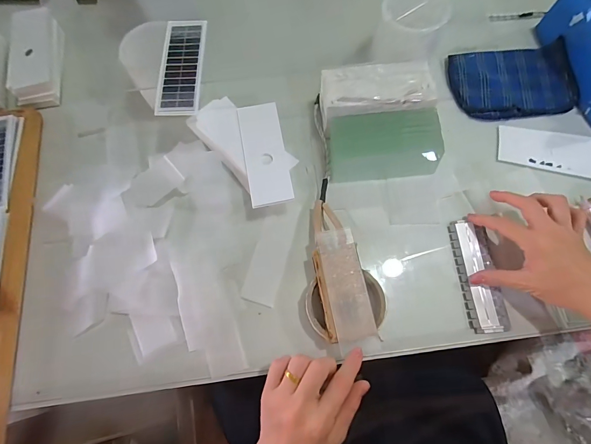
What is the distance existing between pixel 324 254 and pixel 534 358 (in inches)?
25.08

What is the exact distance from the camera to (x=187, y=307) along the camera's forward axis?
382mm

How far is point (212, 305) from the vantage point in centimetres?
38.4

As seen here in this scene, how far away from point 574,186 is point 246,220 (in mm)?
435

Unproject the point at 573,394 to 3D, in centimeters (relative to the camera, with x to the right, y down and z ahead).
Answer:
(61.6, 38.2, 71.7)

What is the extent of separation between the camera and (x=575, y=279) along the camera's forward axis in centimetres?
33.4

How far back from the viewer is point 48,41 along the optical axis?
512mm

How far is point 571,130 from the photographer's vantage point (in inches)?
18.42

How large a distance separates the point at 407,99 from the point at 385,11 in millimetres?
128

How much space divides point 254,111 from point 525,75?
0.406 meters

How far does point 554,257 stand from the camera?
1.142ft

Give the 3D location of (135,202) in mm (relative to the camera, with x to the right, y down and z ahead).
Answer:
(-205, -25, 417)

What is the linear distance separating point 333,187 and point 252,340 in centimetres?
21.4

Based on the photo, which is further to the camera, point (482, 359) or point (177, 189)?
point (482, 359)

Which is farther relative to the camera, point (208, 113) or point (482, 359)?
point (482, 359)

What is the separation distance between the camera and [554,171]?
43.5cm

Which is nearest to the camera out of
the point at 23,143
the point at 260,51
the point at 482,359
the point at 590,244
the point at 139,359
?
the point at 139,359

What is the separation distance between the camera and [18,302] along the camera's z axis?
15.60 inches

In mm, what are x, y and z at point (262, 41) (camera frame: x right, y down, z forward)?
(-64, -353, 633)

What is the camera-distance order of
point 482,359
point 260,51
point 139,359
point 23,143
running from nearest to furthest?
point 139,359
point 23,143
point 260,51
point 482,359

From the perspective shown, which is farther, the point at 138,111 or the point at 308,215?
the point at 138,111

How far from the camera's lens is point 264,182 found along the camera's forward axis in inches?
15.94

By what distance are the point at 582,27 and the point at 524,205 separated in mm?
288
